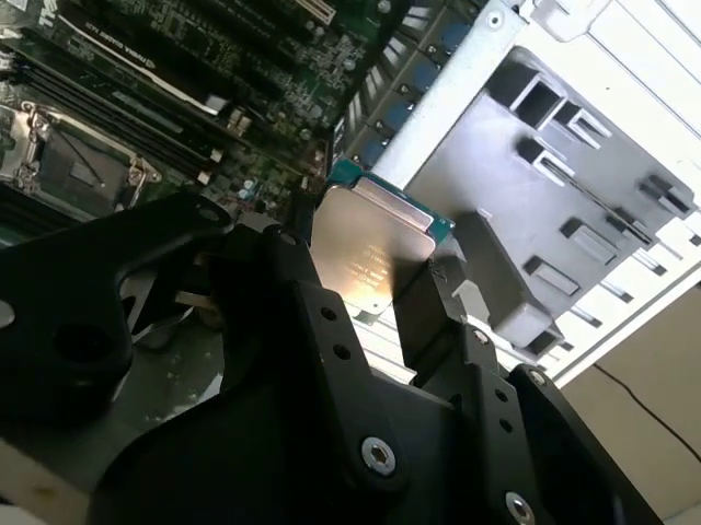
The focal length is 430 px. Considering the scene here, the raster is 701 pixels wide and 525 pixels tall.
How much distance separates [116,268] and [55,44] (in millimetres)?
302

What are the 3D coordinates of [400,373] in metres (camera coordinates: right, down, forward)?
(0.058, 0.128, 0.492)

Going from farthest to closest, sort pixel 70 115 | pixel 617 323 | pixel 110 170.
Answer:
pixel 617 323 → pixel 110 170 → pixel 70 115

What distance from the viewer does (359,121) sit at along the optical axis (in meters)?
0.232

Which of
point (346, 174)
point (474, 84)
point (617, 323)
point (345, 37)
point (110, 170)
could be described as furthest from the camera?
point (617, 323)

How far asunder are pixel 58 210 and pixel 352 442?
38.1 centimetres

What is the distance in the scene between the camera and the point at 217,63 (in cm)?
29.6

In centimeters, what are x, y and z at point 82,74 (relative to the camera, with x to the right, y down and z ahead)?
(-18.5, -13.0, 29.8)

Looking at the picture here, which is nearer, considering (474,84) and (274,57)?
(474,84)

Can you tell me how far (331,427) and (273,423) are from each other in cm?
1.2

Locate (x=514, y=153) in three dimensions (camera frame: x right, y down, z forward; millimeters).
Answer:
(134, -88, 352)

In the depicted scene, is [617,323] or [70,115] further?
[617,323]

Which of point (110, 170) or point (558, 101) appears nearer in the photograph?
point (558, 101)

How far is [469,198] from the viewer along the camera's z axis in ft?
1.222

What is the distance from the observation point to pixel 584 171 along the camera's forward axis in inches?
14.18

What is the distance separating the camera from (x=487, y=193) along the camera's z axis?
0.369 metres

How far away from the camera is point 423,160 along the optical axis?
0.587 feet

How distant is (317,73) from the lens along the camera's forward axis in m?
0.301

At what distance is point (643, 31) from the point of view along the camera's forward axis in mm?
316

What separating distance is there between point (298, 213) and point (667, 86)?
14.00 inches

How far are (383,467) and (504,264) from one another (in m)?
0.266

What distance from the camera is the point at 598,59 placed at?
1.067 ft

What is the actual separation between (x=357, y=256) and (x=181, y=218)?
64 mm
